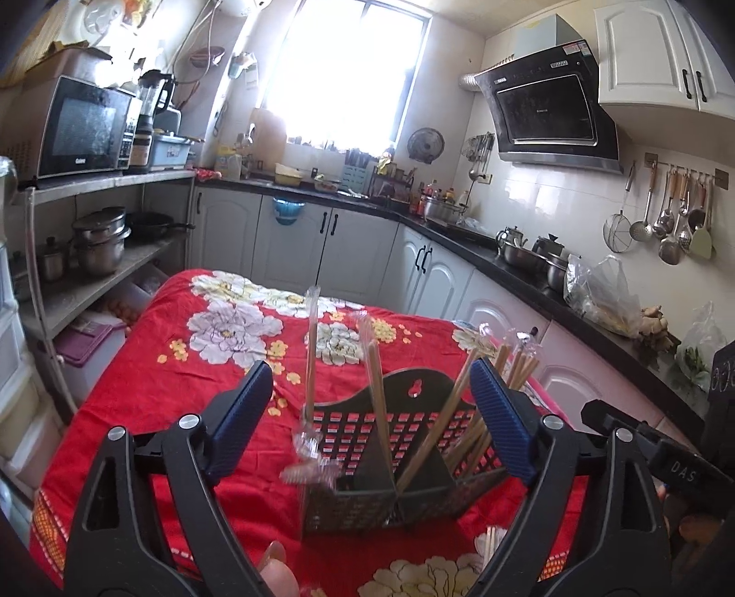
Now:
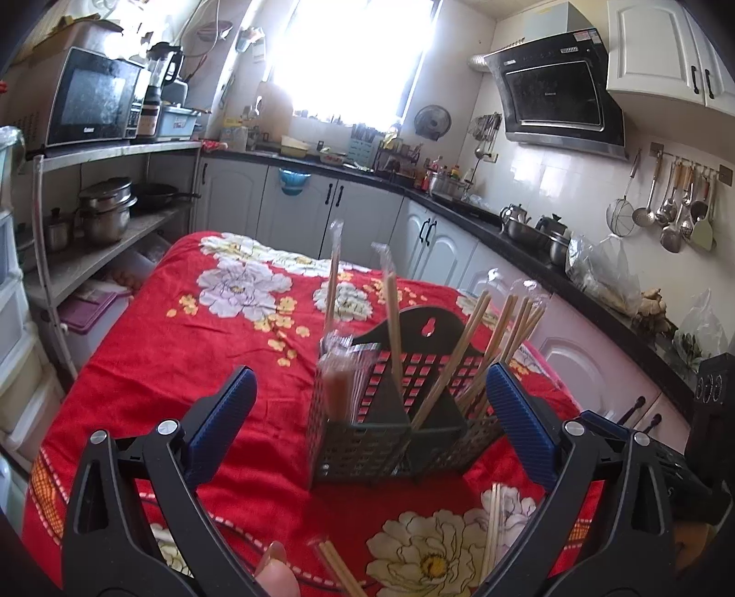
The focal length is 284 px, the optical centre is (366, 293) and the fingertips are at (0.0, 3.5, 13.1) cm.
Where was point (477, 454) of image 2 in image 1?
[472, 500]
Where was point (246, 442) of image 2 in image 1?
[236, 495]
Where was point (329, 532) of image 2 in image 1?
[321, 581]
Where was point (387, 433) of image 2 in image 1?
[372, 497]
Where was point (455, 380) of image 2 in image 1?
[447, 432]
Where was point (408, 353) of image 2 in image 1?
[395, 413]
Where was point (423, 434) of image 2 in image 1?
[409, 496]
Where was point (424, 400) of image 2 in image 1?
[413, 456]
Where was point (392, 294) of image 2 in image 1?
[374, 361]
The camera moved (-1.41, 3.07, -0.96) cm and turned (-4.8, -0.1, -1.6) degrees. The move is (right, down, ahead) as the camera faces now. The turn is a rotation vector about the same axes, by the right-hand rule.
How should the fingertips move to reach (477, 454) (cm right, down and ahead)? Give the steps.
Match in image 1: (472, 500)
Lens distortion: too large to triangulate
Estimated depth ≈ 24.0 cm
Right of the camera ≈ 11.4 cm
Down from the camera ≈ 16.5 cm
Offset = (right, down, depth) − fingertips = (11.4, 16.5, 24.0) − (0.0, 3.5, 13.1) = (11.4, 13.0, 10.9) cm
Would the fingertips close on that exact spot? no
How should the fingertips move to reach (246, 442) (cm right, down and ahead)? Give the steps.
Match in image 1: (236, 495)
Lens distortion: too large to triangulate
Estimated depth ≈ 21.8 cm
Right of the camera ≈ -11.1 cm
Down from the camera ≈ 13.7 cm
Offset = (right, down, depth) − fingertips = (-11.1, 13.7, 21.8) − (0.0, 3.5, 13.1) = (-11.1, 10.2, 8.7) cm
Would the fingertips close on that exact spot? no
